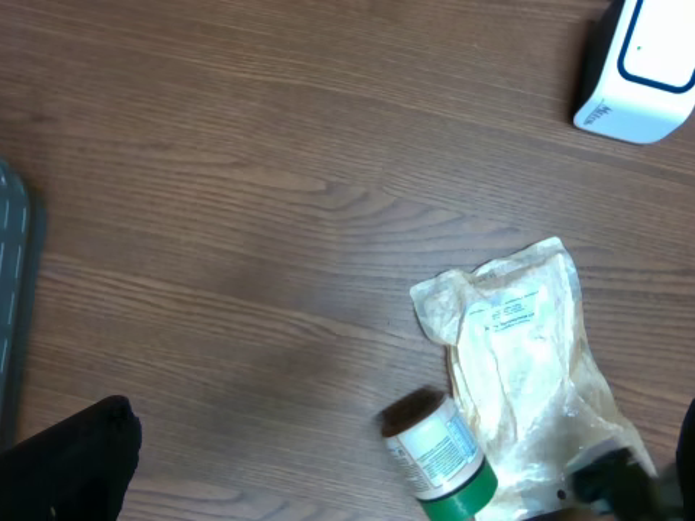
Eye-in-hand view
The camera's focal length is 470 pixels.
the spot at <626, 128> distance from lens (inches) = 16.7
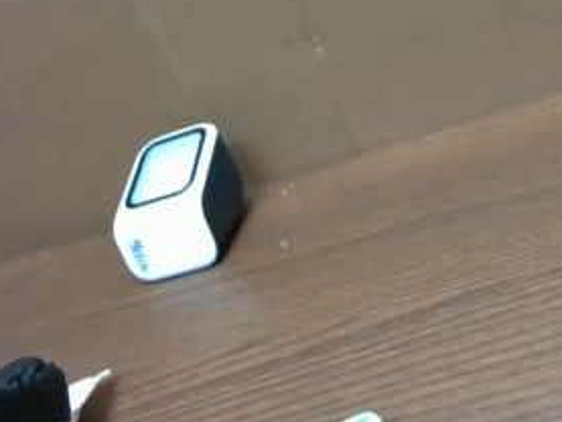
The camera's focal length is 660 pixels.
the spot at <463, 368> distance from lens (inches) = 13.8
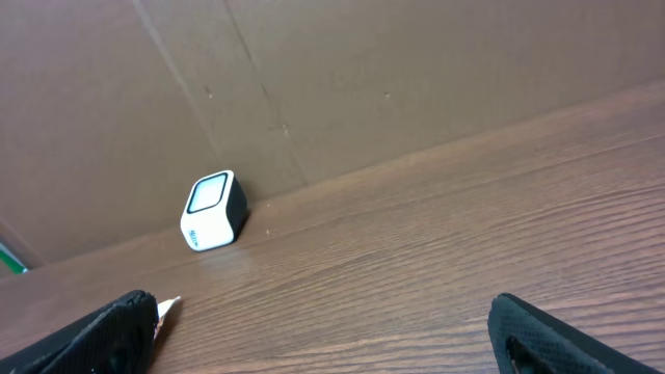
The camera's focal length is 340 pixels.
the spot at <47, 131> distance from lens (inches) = 26.9
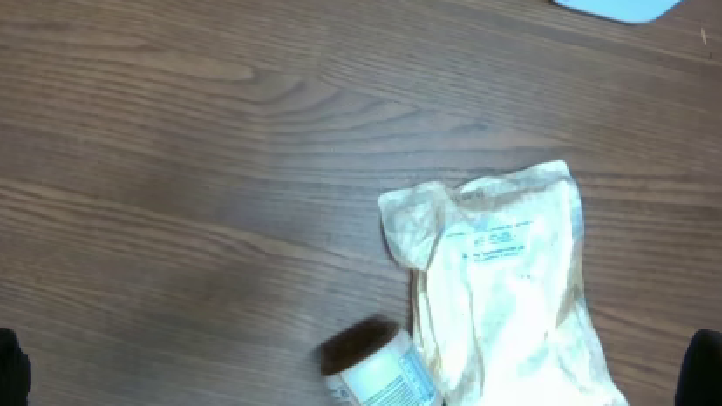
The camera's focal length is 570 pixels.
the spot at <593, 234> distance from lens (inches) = 18.3
